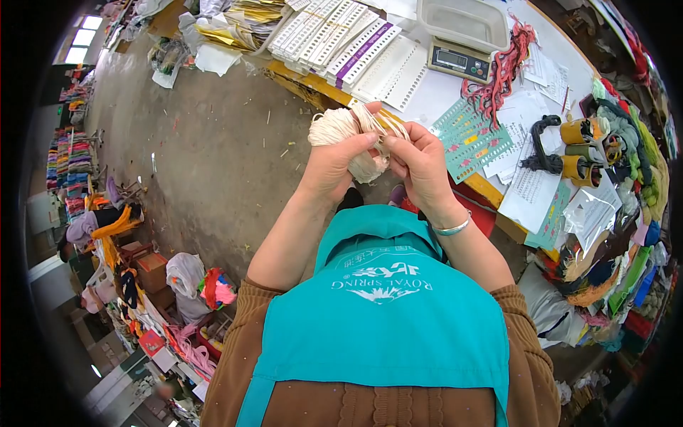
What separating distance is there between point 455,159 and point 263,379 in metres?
0.67

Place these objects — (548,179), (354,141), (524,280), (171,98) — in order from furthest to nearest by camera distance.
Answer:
1. (171,98)
2. (524,280)
3. (548,179)
4. (354,141)

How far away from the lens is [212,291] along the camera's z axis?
144.5 centimetres

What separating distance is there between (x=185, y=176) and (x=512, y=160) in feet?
7.58

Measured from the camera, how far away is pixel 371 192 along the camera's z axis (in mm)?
1340

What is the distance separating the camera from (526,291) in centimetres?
110.3

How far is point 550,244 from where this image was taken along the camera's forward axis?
578 millimetres

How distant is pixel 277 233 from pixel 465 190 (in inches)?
28.24

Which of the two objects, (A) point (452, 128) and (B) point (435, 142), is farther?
(A) point (452, 128)

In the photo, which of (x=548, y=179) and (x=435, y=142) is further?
(x=548, y=179)

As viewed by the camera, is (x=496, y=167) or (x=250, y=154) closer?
(x=496, y=167)

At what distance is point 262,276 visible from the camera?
1.035 ft

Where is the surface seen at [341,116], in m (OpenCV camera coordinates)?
(-0.016, -0.114, 0.255)

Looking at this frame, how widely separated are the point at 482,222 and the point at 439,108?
0.48 metres

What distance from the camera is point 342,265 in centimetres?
30.1

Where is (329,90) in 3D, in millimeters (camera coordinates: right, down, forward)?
(-78, -375, 622)

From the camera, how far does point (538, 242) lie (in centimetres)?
58.0

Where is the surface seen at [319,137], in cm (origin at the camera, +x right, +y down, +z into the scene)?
(-4.3, -8.9, 26.0)

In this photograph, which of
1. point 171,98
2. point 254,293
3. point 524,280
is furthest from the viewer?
point 171,98

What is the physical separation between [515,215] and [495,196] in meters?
0.11

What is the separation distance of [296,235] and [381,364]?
0.21 m

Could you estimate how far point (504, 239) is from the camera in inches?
45.47

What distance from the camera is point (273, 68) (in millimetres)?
636
